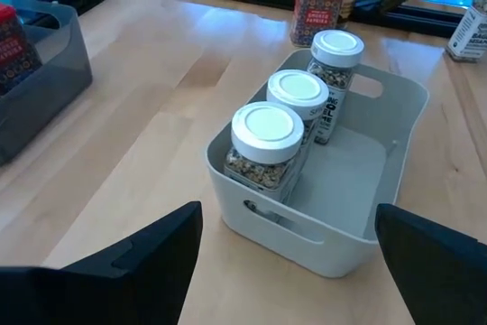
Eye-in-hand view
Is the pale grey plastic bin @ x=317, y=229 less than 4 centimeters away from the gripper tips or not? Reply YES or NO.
NO
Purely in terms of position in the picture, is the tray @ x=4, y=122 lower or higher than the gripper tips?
higher
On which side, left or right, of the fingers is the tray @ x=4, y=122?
left
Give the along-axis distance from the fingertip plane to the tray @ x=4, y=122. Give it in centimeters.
about 17 centimeters
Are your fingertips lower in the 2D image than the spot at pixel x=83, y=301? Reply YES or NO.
NO
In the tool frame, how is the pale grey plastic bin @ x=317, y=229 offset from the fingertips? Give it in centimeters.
right 3 centimeters, down 4 centimeters and forward 6 centimeters
